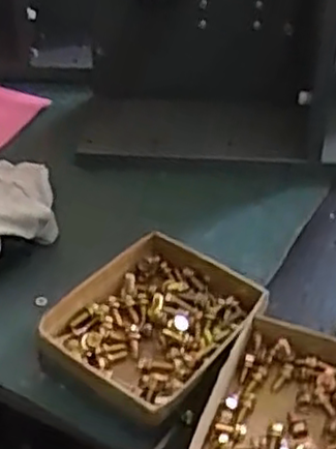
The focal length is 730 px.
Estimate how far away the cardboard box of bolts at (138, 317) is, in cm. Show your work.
Endpoints: (205, 255), (87, 387)
True size ≈ 15.9 cm
Apparent size = sqrt((205 - 87)^2 + (387 - 255)^2) = 177 px
Depth = focal length * true size / apparent size = 730 * 15.9 / 177 = 65.6 cm
